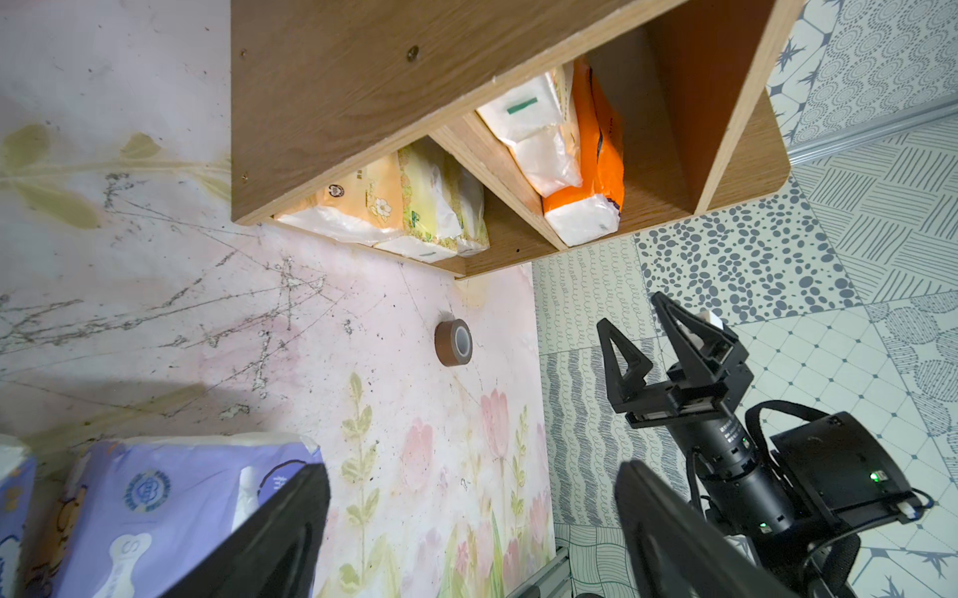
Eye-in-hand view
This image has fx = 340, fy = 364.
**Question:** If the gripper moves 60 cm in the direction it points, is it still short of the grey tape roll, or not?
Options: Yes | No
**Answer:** No

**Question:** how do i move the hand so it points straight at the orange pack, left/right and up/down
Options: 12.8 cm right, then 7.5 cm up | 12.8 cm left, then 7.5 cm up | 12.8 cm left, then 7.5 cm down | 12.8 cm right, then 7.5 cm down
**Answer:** 12.8 cm right, then 7.5 cm up

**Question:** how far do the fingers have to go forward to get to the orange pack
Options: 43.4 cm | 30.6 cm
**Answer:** 30.6 cm

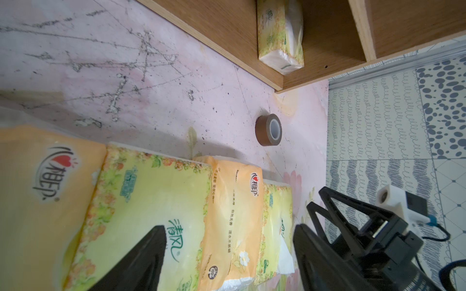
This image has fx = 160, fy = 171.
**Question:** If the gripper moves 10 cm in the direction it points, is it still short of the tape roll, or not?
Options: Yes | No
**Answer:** Yes

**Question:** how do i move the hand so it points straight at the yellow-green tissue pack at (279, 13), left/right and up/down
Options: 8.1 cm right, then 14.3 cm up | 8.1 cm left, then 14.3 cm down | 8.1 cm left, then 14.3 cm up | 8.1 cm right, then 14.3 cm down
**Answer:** 8.1 cm right, then 14.3 cm up

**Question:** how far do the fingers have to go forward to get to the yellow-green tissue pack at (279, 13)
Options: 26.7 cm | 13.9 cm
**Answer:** 26.7 cm

